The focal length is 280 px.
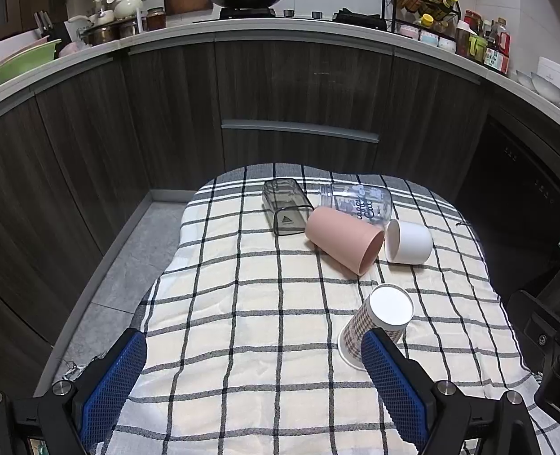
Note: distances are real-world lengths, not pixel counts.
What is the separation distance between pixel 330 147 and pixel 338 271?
2.372 feet

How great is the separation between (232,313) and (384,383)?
28.1cm

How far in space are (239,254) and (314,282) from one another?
12.1 centimetres

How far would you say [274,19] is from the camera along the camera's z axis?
69.7 cm

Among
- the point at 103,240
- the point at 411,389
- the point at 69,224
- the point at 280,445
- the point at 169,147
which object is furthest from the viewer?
the point at 169,147

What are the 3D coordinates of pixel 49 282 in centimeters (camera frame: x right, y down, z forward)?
(-68.5, 14.8, 59.9)

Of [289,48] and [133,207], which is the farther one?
[133,207]

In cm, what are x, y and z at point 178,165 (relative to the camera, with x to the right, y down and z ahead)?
(-43.5, -27.8, 113.1)

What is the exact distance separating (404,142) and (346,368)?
3.020ft

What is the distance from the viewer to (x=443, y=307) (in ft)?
1.175

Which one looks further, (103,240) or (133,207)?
(133,207)

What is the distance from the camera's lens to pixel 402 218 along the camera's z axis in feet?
1.670

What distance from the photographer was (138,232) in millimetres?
1127

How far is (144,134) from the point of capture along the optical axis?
102.9 cm

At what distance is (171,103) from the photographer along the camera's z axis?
935mm

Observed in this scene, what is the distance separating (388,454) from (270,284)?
0.898 ft

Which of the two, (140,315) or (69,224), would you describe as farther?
(69,224)

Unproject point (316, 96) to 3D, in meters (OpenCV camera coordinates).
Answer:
(0.135, -0.460, 0.891)

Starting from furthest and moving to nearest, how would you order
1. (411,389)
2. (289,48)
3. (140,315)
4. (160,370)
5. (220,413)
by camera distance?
(289,48), (140,315), (160,370), (220,413), (411,389)

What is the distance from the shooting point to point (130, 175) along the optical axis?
1.032 meters

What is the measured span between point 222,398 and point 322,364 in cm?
12.1

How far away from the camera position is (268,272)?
0.396 meters

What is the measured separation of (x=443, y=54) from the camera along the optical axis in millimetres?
680
